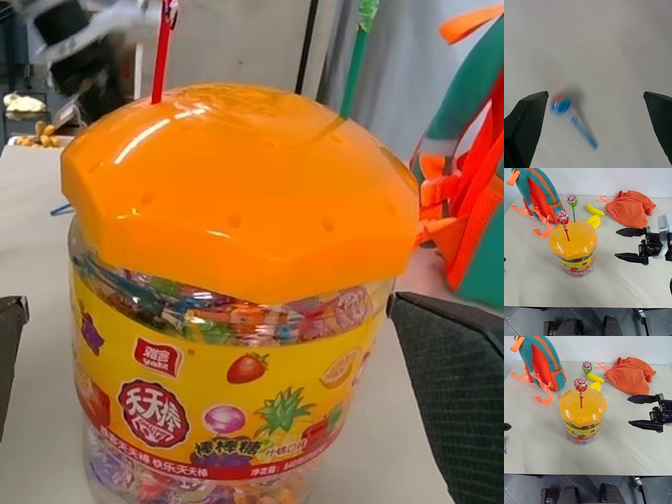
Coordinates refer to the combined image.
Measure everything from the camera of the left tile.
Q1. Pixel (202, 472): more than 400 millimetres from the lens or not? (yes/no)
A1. No

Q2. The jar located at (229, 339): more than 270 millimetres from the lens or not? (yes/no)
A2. No

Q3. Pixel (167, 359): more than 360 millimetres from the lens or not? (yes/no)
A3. No

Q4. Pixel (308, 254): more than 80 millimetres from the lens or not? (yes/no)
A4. Yes

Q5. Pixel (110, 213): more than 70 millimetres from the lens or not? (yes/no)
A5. Yes

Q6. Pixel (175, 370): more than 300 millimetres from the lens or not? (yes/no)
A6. No

